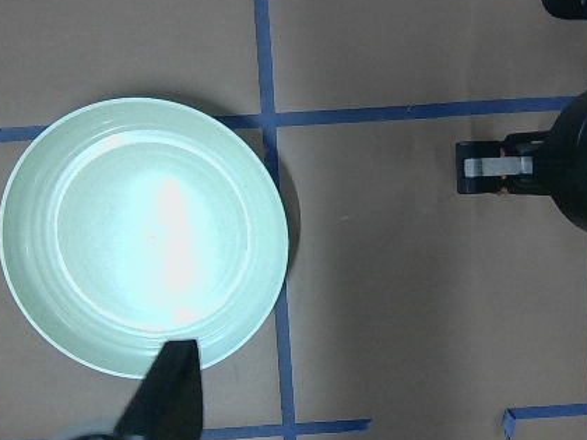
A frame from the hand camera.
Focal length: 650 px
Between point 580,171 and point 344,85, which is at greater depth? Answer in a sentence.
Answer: It would be point 344,85.
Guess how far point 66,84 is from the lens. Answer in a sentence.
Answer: The depth is 46.0 centimeters.
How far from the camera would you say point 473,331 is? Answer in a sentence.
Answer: That's 48.6 centimeters.
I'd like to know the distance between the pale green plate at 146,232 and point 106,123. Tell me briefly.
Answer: Straight line: 8.1 centimeters.
